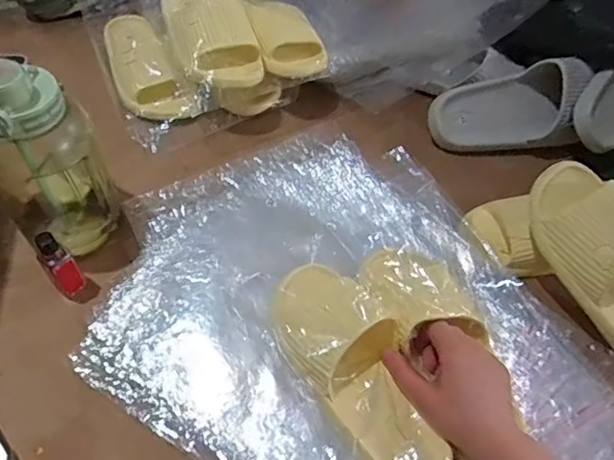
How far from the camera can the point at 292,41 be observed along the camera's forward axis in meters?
0.730

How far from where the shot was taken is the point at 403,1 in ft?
3.085

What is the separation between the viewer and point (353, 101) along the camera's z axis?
30.06 inches

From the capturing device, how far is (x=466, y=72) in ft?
2.670

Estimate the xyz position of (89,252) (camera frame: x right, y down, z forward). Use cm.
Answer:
(-25.4, 2.7, 58.2)

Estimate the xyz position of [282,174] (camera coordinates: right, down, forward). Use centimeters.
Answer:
(-3.2, -7.1, 64.6)

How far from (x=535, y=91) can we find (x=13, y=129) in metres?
0.669

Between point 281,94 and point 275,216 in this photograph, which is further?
point 281,94

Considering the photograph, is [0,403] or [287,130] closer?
[0,403]

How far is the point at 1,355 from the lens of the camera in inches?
19.49

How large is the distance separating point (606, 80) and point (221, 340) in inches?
25.12

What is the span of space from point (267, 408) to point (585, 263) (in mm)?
365

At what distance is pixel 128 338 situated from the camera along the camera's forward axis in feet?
1.652

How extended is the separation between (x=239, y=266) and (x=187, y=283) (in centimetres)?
5.8

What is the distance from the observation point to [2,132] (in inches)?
16.86

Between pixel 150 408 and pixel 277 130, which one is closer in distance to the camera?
pixel 150 408

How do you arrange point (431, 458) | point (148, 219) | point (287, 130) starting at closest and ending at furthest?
point (431, 458) → point (148, 219) → point (287, 130)

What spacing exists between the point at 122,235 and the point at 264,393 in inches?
10.25

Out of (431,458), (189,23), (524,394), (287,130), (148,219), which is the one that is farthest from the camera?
(287,130)

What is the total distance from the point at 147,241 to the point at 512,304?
16.73 inches

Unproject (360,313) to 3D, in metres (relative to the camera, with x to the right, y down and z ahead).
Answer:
(0.050, 0.078, 0.465)

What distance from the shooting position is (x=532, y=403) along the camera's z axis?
50.1 centimetres

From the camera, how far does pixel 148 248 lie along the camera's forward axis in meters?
0.578
